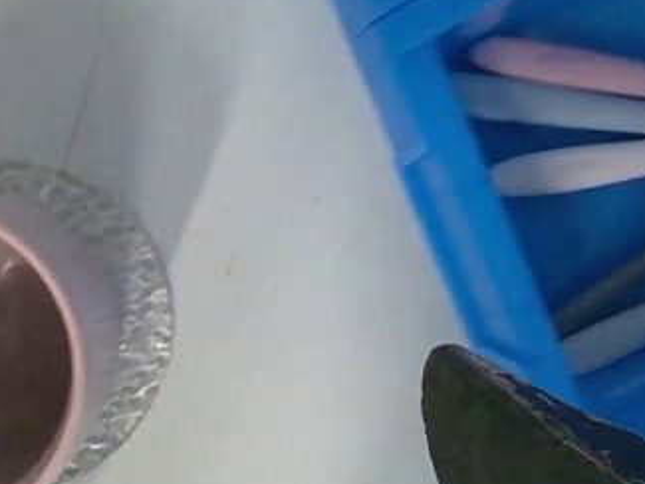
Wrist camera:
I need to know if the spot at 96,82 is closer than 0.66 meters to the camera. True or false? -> True
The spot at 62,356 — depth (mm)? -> 283 millimeters
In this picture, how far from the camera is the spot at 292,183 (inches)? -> 12.2 inches
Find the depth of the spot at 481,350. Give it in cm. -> 29.2 centimeters
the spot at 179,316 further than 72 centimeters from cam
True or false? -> False
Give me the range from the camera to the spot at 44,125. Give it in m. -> 0.290 meters
